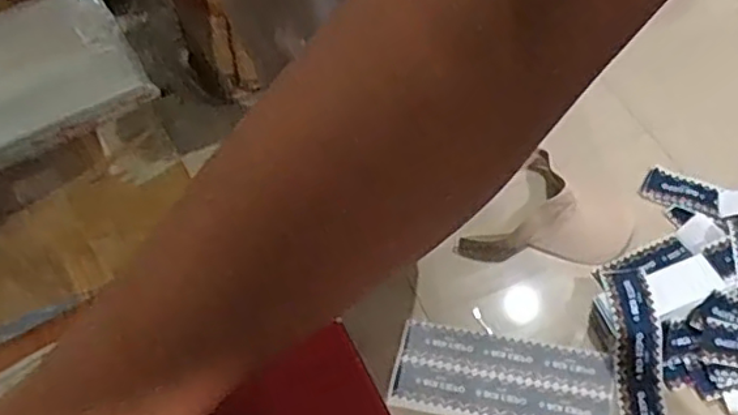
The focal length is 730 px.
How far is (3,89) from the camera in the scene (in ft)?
1.922

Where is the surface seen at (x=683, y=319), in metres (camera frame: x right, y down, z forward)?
(0.515, 0.183, 1.157)

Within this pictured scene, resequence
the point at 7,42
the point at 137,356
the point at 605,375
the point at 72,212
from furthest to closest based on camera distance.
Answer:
the point at 605,375, the point at 7,42, the point at 72,212, the point at 137,356

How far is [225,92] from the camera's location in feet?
5.205

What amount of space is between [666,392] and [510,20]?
1.026 metres

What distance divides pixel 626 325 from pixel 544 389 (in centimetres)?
17.0

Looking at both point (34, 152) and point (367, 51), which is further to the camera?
point (34, 152)

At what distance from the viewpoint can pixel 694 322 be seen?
1155 millimetres

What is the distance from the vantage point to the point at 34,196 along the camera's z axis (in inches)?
21.80

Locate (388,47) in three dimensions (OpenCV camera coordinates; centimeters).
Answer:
(0.8, -6.2, 28.2)

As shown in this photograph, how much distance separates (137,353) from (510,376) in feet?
3.385

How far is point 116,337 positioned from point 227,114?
139.3cm

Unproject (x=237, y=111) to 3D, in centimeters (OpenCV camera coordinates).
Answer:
(-28.9, -21.2, 163.4)

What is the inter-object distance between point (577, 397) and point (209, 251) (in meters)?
1.024

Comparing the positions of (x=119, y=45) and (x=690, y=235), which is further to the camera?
(x=690, y=235)

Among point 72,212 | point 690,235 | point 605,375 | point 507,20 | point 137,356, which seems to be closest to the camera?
point 137,356

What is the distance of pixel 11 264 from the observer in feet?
1.730

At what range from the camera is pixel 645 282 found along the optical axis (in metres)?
1.178

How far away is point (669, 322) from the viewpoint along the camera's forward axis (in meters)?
1.156

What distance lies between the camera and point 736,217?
1252 mm

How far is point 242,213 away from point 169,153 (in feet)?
1.079

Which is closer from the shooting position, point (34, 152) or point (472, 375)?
point (34, 152)

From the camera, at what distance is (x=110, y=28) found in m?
0.628
